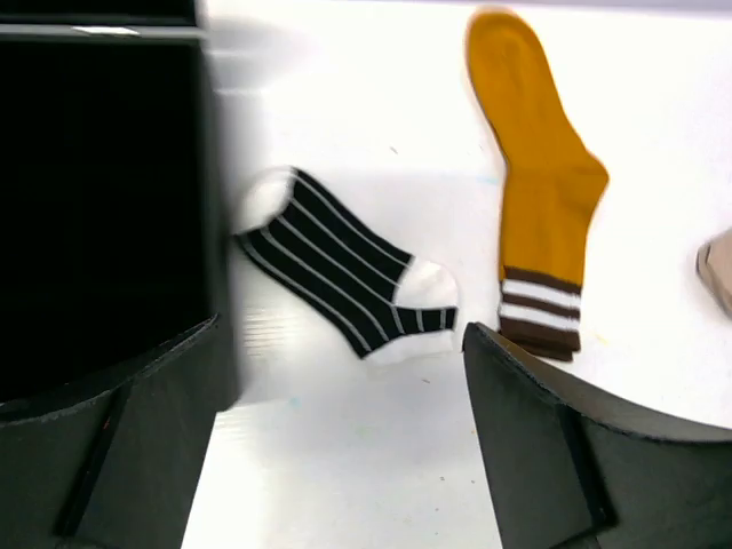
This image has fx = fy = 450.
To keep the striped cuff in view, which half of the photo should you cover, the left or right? Left.
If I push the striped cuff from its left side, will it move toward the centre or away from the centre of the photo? Away from the centre.
